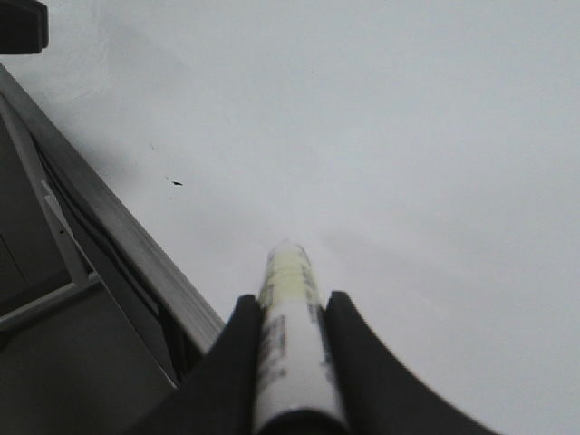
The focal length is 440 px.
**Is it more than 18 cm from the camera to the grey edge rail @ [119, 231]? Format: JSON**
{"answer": true}

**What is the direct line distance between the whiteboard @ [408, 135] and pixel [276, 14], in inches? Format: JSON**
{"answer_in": 5.8}

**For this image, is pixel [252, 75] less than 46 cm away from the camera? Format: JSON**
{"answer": true}

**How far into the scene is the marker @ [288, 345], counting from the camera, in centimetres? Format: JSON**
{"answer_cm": 8.7}

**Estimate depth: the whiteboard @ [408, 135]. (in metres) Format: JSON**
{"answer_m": 0.243}

